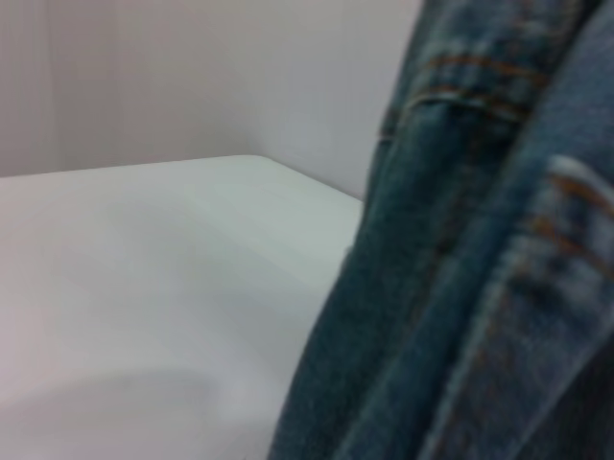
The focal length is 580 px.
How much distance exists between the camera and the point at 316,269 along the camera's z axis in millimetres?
444

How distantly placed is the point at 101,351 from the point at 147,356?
0.082 feet

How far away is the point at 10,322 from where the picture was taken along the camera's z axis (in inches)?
13.19

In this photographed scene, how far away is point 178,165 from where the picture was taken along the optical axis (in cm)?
66.0

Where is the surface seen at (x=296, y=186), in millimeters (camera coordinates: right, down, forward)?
(-18, -49, 633)

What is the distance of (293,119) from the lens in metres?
0.679

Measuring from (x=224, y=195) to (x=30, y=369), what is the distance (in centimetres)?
30.6

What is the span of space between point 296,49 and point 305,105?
62mm

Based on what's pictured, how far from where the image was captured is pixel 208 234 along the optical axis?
1.592 feet

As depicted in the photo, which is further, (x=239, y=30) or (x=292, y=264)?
(x=239, y=30)

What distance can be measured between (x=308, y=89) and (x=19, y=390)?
458 millimetres

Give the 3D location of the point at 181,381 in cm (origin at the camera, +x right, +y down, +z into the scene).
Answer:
(-6.8, 7.8, 30.3)

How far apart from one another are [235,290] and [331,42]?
32.9 cm

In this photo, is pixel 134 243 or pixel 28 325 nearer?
pixel 28 325

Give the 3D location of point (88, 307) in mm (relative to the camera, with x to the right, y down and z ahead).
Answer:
(-138, 47, 360)

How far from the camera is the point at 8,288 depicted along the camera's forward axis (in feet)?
1.211

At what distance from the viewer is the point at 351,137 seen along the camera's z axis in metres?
0.625

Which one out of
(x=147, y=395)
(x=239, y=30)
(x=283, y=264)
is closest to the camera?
(x=147, y=395)

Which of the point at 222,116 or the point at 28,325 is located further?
the point at 222,116

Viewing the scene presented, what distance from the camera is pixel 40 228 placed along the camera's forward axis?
0.460 meters

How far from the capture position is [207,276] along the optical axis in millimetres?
415

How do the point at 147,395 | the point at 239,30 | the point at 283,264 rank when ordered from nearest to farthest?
the point at 147,395 → the point at 283,264 → the point at 239,30

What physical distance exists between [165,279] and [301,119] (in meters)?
0.324
